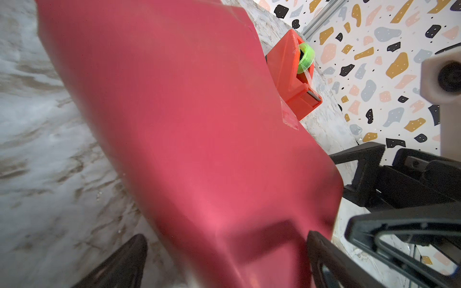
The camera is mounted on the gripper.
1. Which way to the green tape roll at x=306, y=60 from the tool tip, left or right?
It's right for the green tape roll at x=306, y=60.
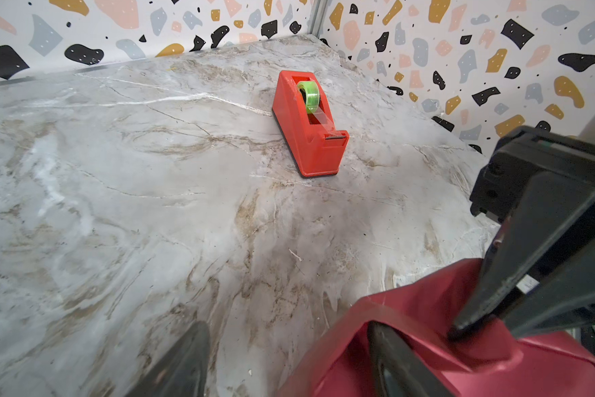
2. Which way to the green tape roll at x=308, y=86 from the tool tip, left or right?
It's right for the green tape roll at x=308, y=86.
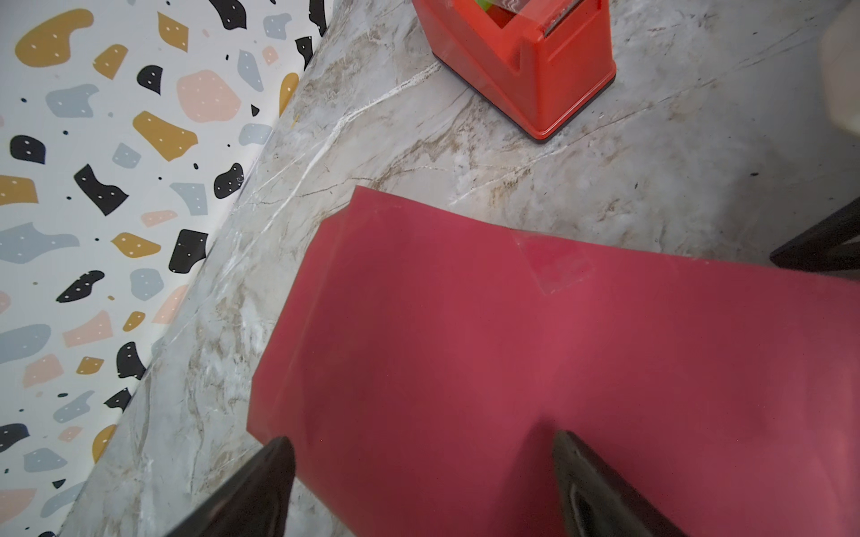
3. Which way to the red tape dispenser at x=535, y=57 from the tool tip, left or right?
It's right for the red tape dispenser at x=535, y=57.
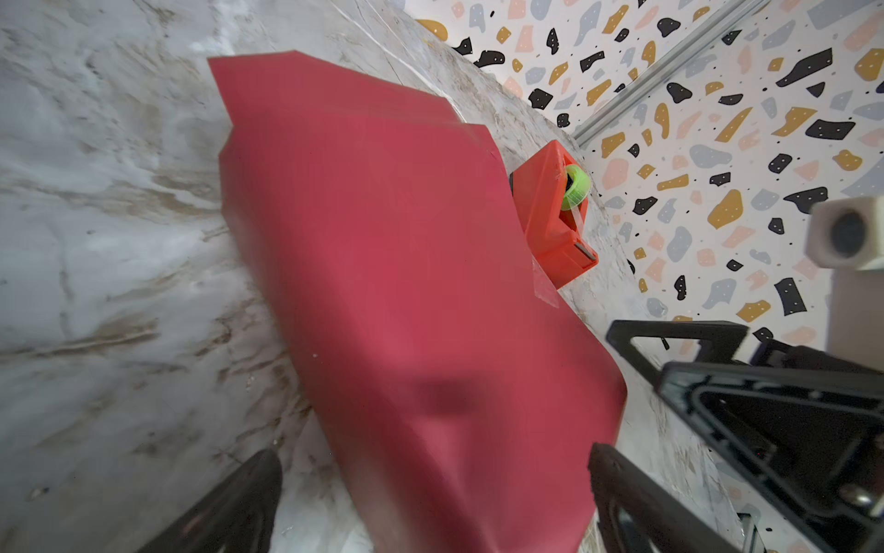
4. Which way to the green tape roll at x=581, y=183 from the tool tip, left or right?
It's right for the green tape roll at x=581, y=183.
